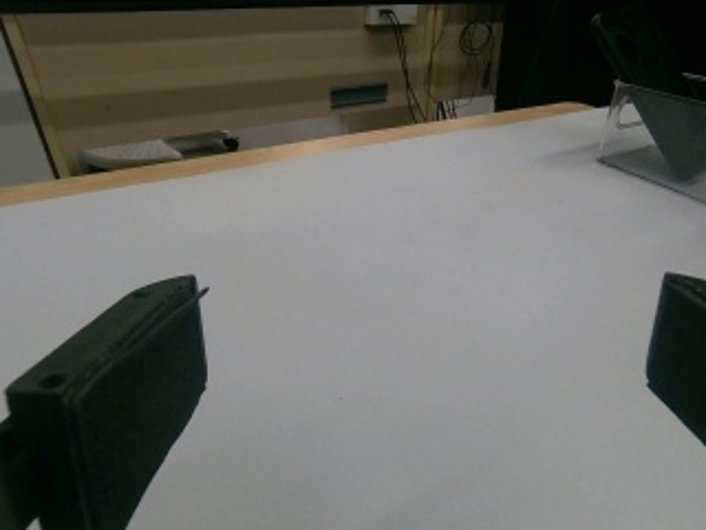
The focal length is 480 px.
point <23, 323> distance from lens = 0.25 m
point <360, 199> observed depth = 0.37 m
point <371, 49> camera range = 1.52 m
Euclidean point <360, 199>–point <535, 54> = 1.31 m
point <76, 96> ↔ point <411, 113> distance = 1.03 m
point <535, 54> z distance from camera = 1.41 m
